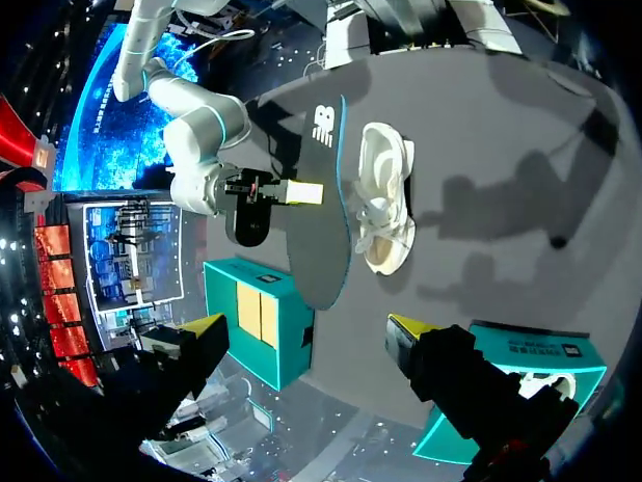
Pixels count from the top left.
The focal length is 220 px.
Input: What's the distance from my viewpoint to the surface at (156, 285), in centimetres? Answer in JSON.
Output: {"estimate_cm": 405.8}
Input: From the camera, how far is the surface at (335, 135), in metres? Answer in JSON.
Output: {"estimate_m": 0.224}
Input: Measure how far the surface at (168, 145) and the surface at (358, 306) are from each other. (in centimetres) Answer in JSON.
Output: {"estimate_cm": 54.9}
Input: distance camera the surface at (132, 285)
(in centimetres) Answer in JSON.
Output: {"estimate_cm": 408.6}
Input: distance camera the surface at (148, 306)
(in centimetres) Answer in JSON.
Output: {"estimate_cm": 423.7}
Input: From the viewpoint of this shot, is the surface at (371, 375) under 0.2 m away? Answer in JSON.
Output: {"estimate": false}
